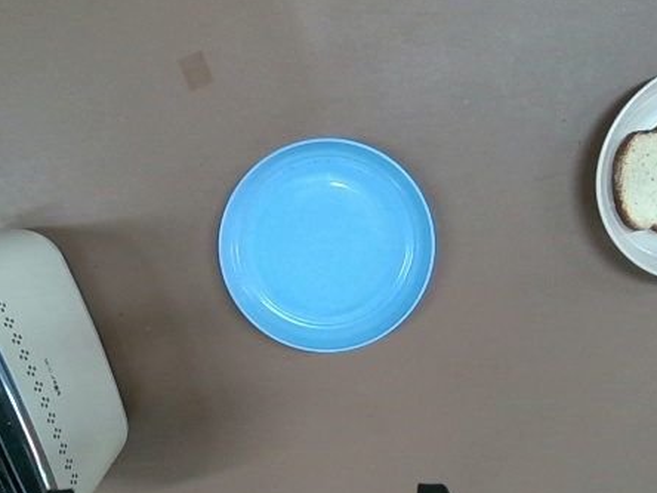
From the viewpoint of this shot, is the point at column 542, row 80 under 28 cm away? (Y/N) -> N
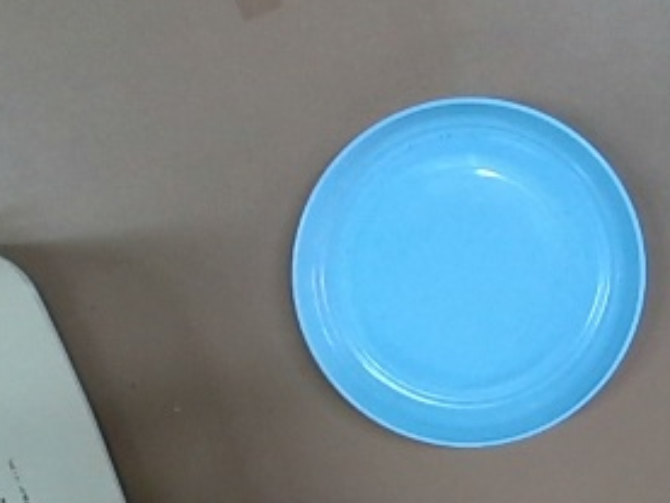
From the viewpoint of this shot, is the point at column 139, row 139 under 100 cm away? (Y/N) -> Y
